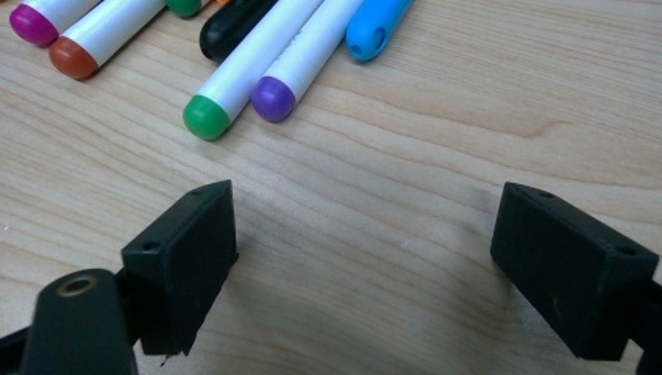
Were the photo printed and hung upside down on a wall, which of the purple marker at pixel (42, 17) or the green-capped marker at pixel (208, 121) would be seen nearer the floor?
The purple marker.

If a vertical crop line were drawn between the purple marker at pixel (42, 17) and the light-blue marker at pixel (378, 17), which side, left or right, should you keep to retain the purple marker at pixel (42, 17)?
Left.

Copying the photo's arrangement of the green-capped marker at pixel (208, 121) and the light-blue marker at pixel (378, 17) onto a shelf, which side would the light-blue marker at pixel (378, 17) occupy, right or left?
Right.

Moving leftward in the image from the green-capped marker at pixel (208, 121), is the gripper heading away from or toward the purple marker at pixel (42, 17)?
Toward.

